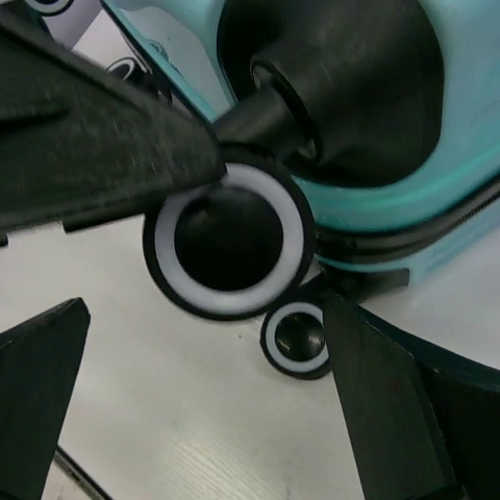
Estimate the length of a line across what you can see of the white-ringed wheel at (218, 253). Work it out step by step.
Actual size ≈ 5.3 cm
Edge pixels: (167, 297), (297, 186)
Size in the image = sqrt((297 - 167)^2 + (297 - 186)^2) = 171 px
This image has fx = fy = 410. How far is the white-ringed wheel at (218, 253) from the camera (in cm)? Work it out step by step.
Distance from the camera = focal length * actual size / size in the image = 410 * 5.3 / 171 = 12.7 cm
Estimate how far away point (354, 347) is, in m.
0.117
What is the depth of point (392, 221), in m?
0.184
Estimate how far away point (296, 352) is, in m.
0.303
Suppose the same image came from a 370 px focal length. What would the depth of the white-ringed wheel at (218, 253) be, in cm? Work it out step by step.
Distance from the camera = focal length * actual size / size in the image = 370 * 5.3 / 171 = 11.5 cm
